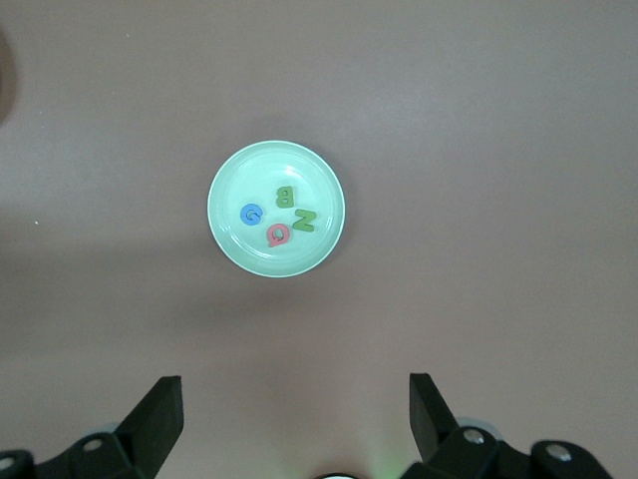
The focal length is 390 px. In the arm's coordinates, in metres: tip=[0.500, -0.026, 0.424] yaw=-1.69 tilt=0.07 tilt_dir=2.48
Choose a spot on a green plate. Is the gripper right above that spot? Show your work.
Green plate: at (240, 244)
Going straight down, the gripper lands at: (321, 230)
Offset right in the picture ≈ -0.122 m
Offset up in the picture ≈ -0.020 m
Picture right, in the arm's axes = (cos(yaw), sin(yaw)) = (cos(-1.69), sin(-1.69)) = (-0.119, -0.993)
Picture up, in the arm's axes = (-sin(yaw), cos(yaw)) = (0.993, -0.119)
Move = offset right × picture right + offset up × picture up = -0.122 × (-0.119, -0.993) + (-0.020) × (0.993, -0.119) = (-0.005, 0.124) m
Goal = tip + move = (0.500, -0.026) + (-0.005, 0.124) = (0.495, 0.098) m
Length of the move = √((-0.005)² + 0.124²) = 0.124 m
Lined up (within 0.02 m)? 0.124 ≥ 0.02, so no
